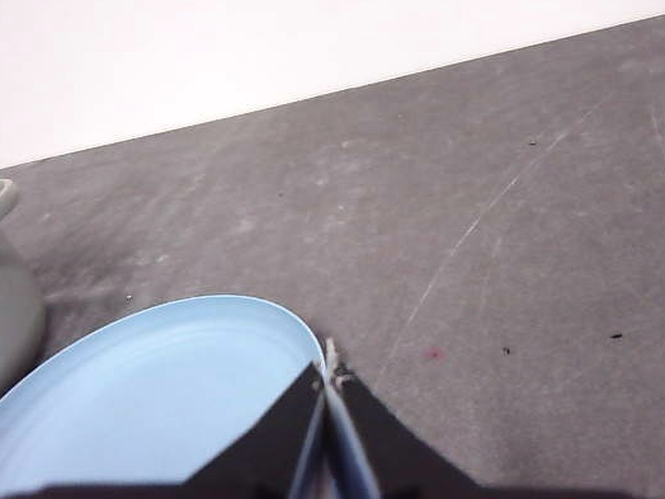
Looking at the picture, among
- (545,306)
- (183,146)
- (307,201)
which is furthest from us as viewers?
(183,146)

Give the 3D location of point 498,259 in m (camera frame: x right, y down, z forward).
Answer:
(0.104, 0.006, 0.362)

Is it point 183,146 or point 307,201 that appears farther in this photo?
point 183,146

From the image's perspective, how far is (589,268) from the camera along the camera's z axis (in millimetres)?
333

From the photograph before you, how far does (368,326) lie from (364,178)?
0.206m

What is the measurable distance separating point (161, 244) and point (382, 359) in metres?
0.269

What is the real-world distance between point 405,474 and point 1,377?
1.094 feet

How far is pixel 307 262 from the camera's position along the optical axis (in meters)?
0.418

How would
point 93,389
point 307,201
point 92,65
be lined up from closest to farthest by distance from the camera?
point 93,389, point 307,201, point 92,65

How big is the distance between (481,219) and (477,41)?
0.396 metres

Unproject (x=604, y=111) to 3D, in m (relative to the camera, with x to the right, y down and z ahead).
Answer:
(0.235, -0.120, 0.502)

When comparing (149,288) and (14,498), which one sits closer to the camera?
(14,498)

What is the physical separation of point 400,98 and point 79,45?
43.6 centimetres

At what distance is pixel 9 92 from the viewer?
80.9 centimetres

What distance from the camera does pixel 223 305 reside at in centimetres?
35.7

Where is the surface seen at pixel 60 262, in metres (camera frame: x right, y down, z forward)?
(-0.249, 0.012, 0.524)

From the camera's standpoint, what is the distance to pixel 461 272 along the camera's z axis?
36.2 cm

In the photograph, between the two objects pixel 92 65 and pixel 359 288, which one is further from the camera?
pixel 92 65

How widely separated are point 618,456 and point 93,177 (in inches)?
26.00

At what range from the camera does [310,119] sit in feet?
2.274

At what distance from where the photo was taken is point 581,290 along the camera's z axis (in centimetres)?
32.0

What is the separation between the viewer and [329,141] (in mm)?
613

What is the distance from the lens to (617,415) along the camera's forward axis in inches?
9.74
